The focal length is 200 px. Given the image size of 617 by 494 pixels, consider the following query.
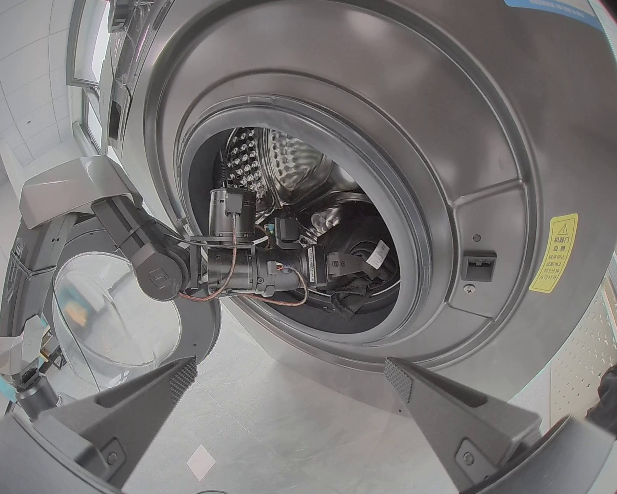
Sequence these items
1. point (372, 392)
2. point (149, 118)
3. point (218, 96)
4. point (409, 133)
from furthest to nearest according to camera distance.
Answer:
point (372, 392)
point (149, 118)
point (218, 96)
point (409, 133)

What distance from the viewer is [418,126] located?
0.09 m

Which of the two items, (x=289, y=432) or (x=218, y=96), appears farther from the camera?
(x=289, y=432)

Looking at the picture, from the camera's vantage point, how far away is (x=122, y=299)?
0.890 ft

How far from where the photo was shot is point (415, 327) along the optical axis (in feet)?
0.58

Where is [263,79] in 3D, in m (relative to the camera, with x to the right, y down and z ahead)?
(-0.026, -0.109, 0.107)

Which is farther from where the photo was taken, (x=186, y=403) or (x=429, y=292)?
(x=186, y=403)

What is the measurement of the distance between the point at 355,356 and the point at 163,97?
1.347ft

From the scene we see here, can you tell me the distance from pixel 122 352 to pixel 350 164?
0.56 meters

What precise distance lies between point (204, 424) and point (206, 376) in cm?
19.7

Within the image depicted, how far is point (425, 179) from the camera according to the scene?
0.10 m

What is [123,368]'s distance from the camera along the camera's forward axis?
311 mm

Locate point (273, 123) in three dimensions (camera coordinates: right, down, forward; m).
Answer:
(-0.021, -0.081, 0.119)

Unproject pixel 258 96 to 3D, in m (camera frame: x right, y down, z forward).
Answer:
(-0.030, -0.100, 0.112)

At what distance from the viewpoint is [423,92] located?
0.08m

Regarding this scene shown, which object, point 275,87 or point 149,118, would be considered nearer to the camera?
point 275,87

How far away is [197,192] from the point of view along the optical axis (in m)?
0.25

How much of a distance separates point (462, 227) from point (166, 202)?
0.38 metres

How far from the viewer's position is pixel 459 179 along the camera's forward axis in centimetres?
9.3

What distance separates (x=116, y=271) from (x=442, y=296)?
17.85 inches

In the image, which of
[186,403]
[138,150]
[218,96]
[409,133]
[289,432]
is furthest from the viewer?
[186,403]

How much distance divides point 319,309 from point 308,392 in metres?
0.34

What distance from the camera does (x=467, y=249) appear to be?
11.2cm
